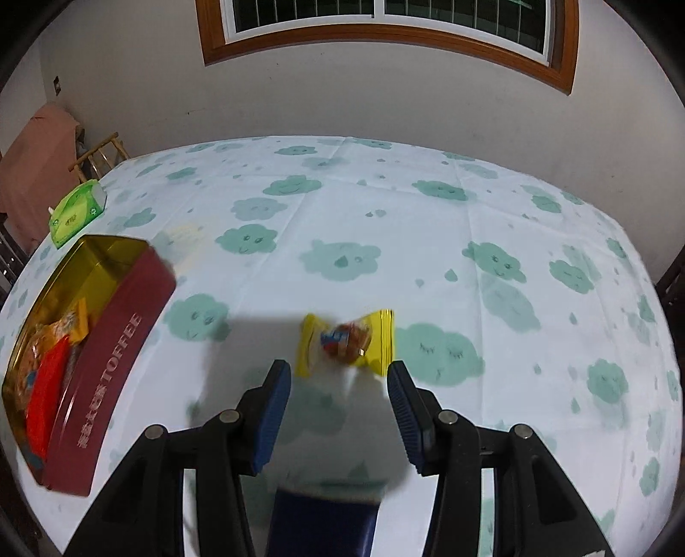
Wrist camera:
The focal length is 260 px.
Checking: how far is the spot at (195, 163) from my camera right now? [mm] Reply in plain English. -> Estimated at 376 mm.
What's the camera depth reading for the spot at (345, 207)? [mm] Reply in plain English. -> 261 mm, roughly.
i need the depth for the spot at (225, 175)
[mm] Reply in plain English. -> 328 mm.
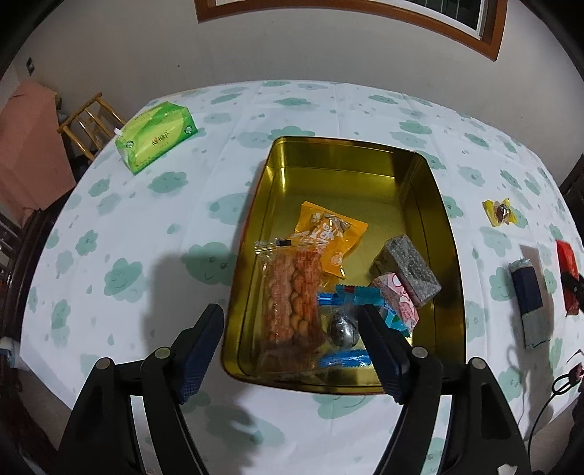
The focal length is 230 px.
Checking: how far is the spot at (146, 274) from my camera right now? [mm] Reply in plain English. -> Estimated at 210 mm.
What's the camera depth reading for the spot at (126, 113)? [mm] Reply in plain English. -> 1041 mm, roughly.
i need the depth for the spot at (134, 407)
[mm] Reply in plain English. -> 140 mm.
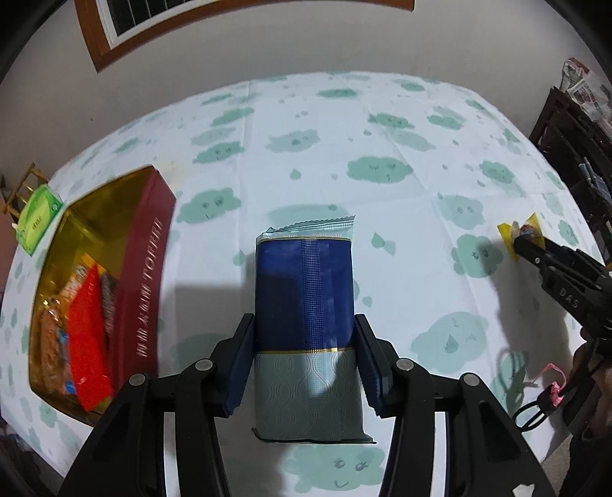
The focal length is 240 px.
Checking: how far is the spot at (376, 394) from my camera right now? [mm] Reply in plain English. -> Estimated at 69 mm.
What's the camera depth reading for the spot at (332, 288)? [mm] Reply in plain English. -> 109 mm, roughly.
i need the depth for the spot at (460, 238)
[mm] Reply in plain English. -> 181 mm.
